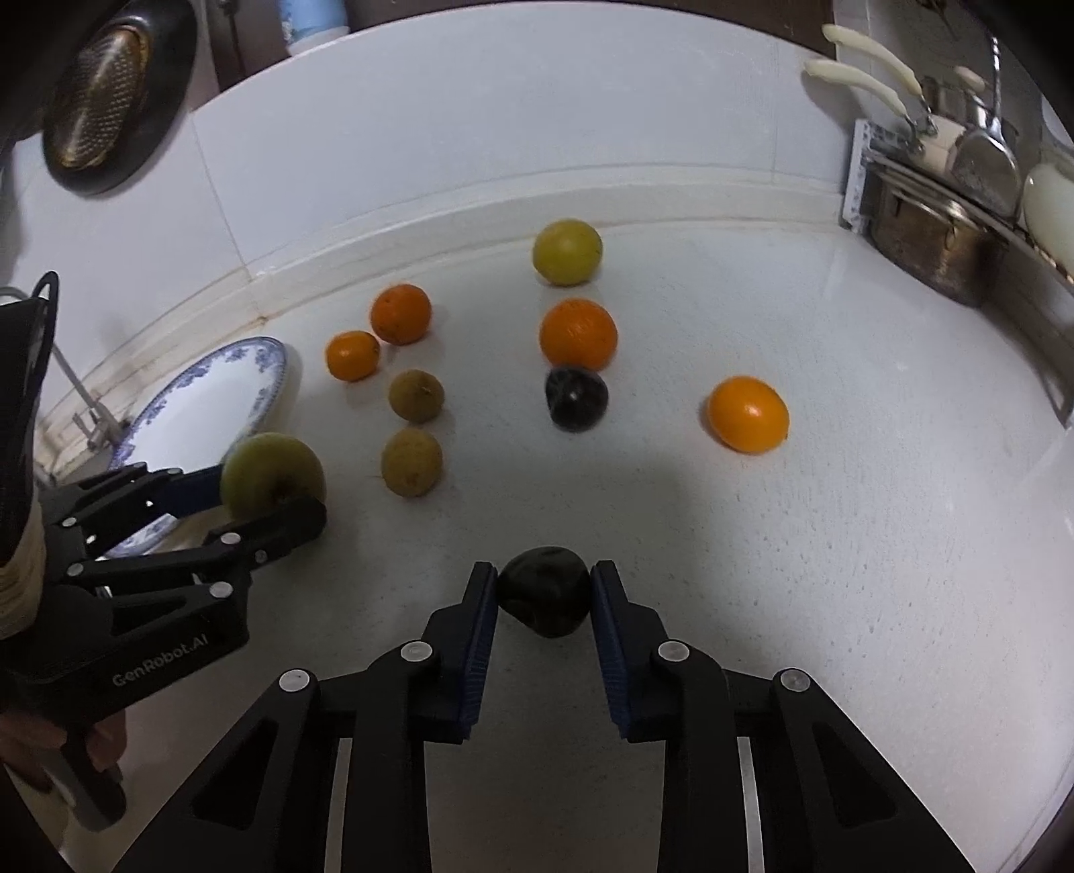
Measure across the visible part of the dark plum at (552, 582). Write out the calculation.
Real size ≈ 2.6 cm
Endpoints: (521, 623), (575, 553)
Apparent size = √((575 − 521)² + (623 − 553)²) = 88 px
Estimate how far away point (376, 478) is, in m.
0.183
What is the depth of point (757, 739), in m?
0.060
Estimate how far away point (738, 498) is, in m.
0.157
